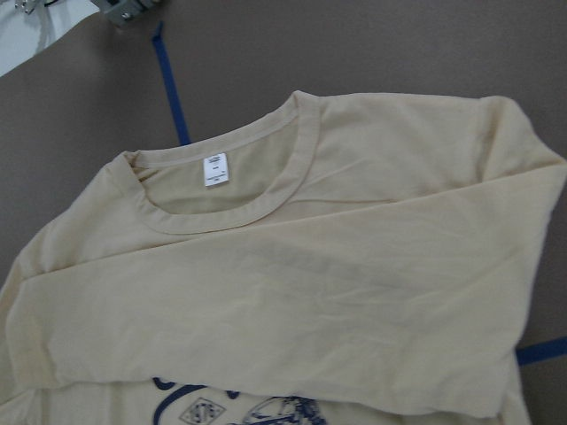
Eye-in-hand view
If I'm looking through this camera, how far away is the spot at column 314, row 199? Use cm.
That's 31.1 cm.

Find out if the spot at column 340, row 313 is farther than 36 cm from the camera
no

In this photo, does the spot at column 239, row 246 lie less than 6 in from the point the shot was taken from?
no

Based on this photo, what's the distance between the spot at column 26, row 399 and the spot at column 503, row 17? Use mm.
Estimated: 506 mm.

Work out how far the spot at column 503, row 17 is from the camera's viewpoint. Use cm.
Roughly 28.6 cm from the viewpoint.

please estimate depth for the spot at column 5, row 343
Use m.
I'd say 0.392 m.

